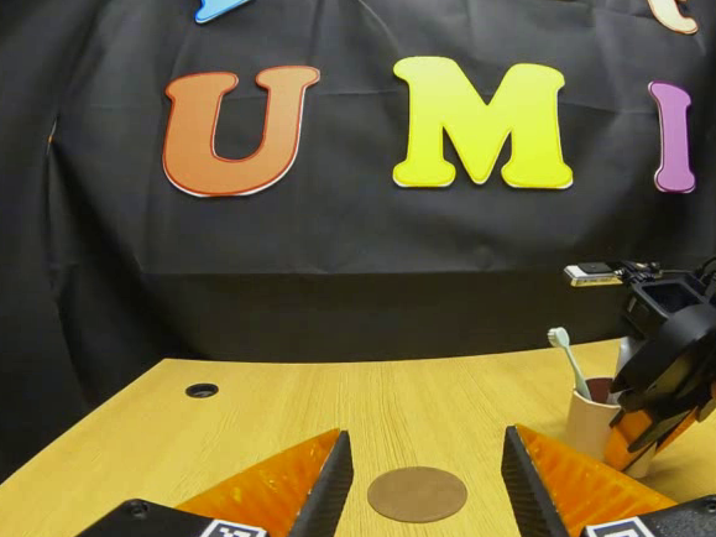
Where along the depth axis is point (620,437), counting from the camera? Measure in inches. 9.2 inches
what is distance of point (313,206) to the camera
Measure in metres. 0.640 metres
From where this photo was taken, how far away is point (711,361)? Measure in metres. 0.165 metres
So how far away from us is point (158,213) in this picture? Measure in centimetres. 62.5 centimetres
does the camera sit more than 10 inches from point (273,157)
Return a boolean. true
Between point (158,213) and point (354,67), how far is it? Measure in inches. 17.7 inches
